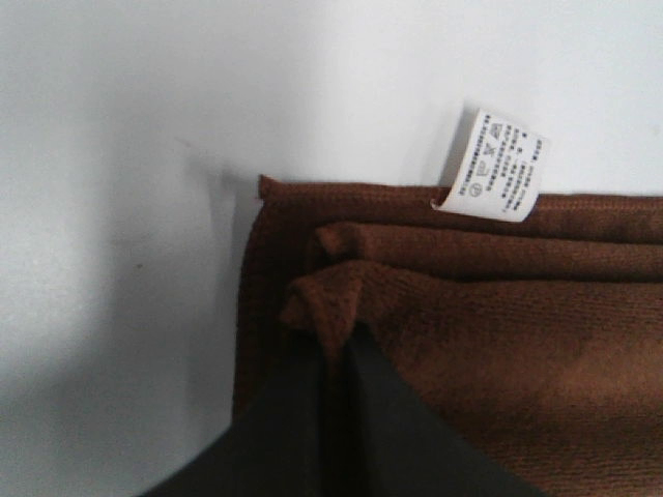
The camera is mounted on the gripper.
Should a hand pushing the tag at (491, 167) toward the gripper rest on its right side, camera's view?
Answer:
Yes.
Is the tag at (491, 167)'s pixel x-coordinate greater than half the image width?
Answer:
Yes.
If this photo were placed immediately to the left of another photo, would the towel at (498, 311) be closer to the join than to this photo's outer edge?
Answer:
Yes.
